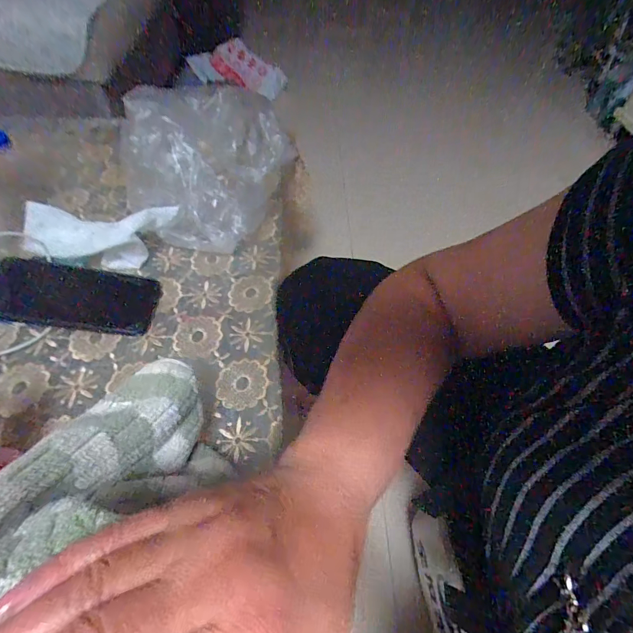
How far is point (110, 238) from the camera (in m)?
0.41
